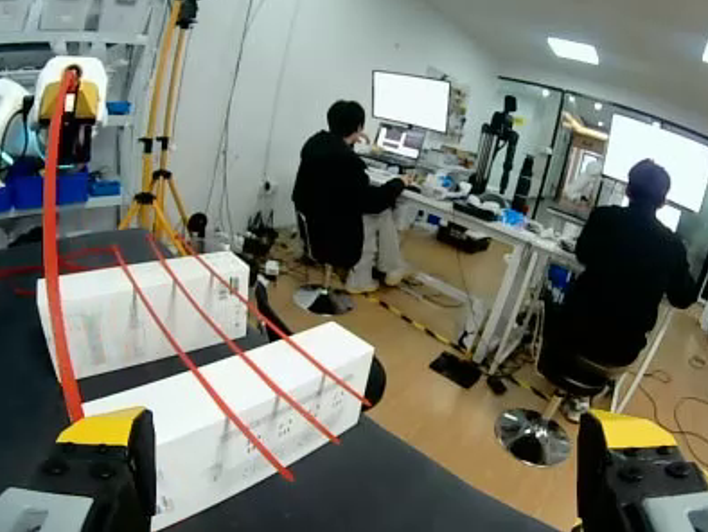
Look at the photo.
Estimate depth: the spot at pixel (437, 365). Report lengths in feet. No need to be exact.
6 feet.
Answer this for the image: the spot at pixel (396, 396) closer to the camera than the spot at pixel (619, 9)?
Yes.
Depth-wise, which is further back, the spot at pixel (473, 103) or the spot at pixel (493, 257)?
The spot at pixel (473, 103).
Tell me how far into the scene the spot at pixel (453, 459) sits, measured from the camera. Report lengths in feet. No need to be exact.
4 feet.
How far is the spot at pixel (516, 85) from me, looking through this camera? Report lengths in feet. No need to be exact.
16 feet.
